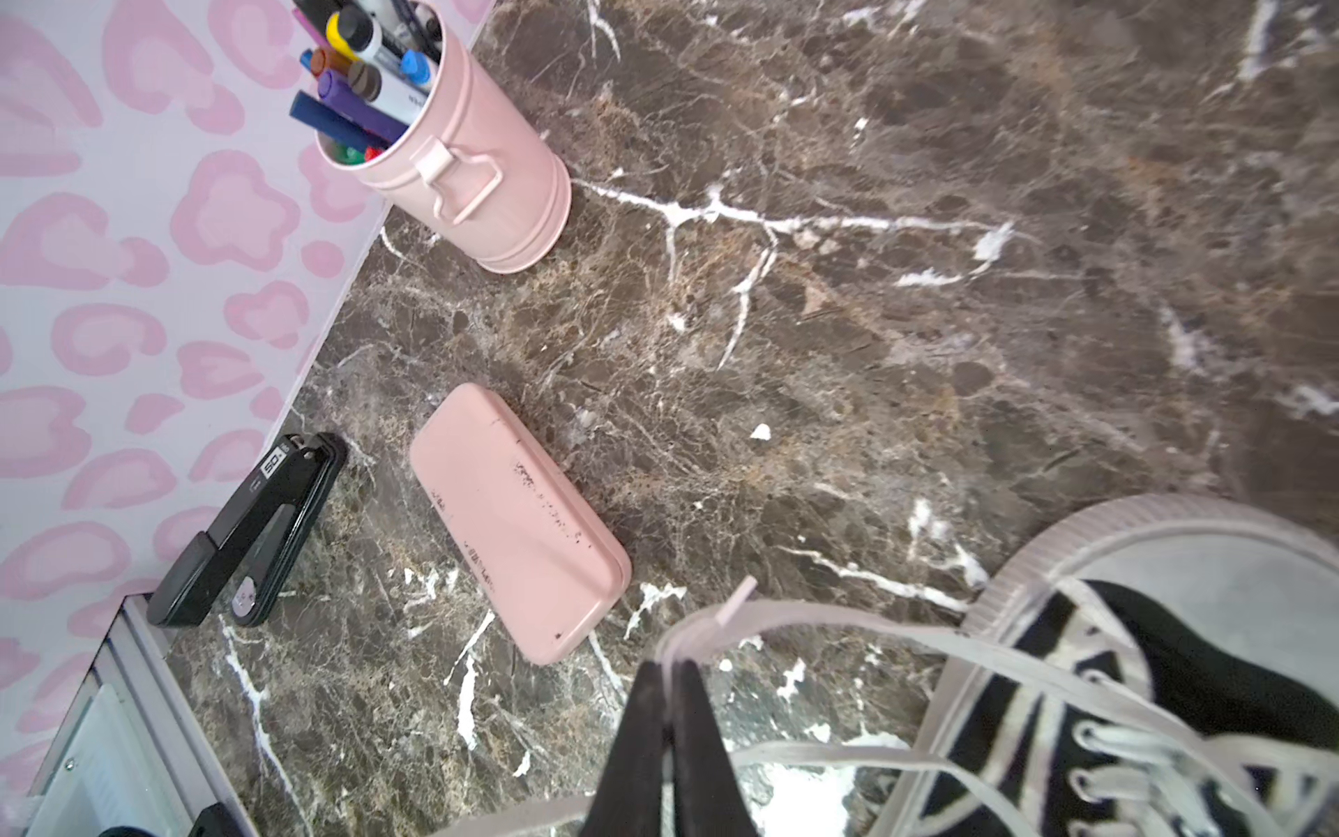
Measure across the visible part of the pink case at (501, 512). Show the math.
Physical size ≈ 16.2 cm
Edge pixels: (428, 421), (593, 626)
Size in pixels = √((593 − 428)² + (626 − 421)²) = 263 px
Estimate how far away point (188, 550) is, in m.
0.331
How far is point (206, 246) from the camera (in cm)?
38.3
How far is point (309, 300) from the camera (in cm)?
45.7
